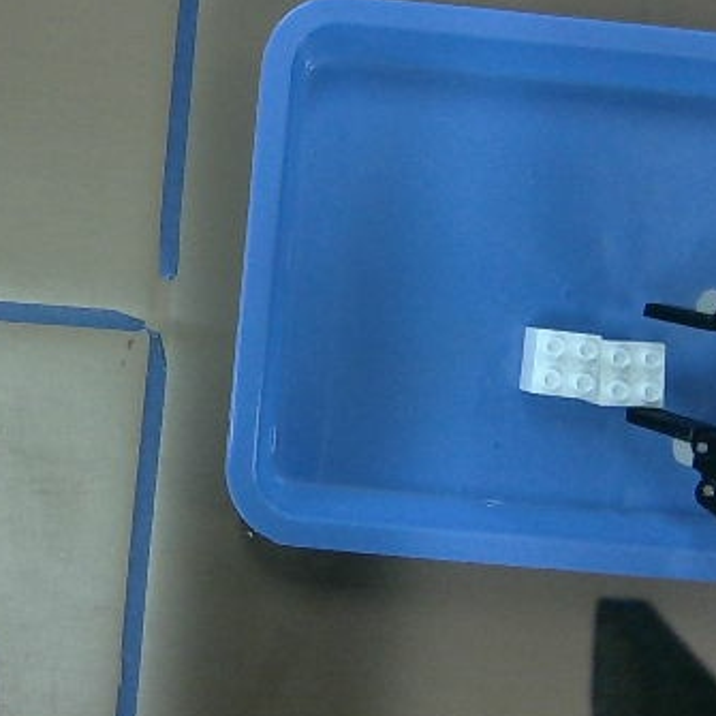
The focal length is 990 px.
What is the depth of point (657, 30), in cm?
48.2
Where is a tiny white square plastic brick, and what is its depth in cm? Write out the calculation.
Position in the image: (567, 364)
Edge pixels: (523, 359), (662, 378)
Span in pixels = sqrt((662 - 523)^2 + (378 - 359)^2) = 140 px
Physical span: about 6.9 cm
Distance = focal length * physical span / span in pixels = 990 * 6.9 / 140 = 48.8 cm
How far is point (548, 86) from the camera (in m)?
0.511
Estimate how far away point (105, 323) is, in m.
0.504
